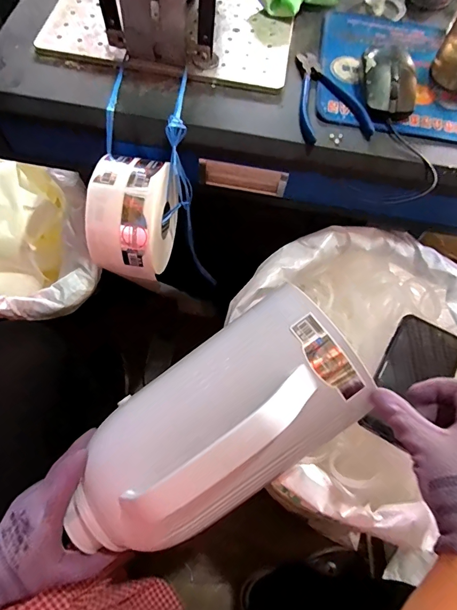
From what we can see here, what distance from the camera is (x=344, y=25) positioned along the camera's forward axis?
51.2 cm

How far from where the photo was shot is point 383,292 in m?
0.550

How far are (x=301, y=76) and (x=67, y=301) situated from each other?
47.5 centimetres

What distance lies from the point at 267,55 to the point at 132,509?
510 millimetres

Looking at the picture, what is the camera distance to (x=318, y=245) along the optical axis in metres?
0.507

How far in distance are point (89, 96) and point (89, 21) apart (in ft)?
0.417

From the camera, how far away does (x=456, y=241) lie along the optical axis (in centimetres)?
89.0

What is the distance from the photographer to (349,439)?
1.563 ft

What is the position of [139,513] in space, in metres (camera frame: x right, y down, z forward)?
(-0.071, 0.167, 0.308)

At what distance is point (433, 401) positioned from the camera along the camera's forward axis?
1.152 ft

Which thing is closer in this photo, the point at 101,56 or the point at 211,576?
the point at 101,56

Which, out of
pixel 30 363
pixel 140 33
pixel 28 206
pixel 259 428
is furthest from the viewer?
pixel 28 206

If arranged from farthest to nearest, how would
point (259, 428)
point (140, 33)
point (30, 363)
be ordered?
point (30, 363) > point (140, 33) > point (259, 428)

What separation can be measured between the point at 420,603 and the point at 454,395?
0.528 feet

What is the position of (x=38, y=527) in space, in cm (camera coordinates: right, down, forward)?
(-18.5, 21.7, 37.3)

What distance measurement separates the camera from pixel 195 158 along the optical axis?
17.83 inches

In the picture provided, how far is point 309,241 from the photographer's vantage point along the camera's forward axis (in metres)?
0.517

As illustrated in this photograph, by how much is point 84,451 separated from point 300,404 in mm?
226

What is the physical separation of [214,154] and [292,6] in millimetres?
219

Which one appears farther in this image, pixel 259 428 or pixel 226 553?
pixel 226 553

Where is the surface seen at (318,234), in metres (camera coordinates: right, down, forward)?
(0.122, -0.095, 0.514)

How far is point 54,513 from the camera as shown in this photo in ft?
1.234

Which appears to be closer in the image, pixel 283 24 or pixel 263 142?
pixel 263 142
